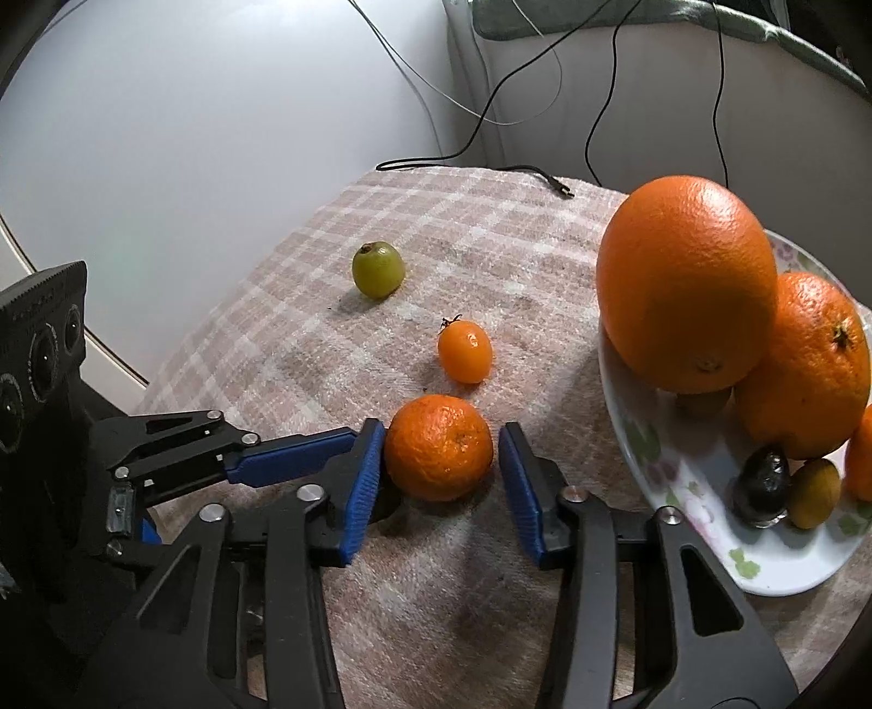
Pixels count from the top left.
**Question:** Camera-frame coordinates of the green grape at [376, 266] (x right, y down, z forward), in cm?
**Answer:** [-3.6, -4.6, 19.4]

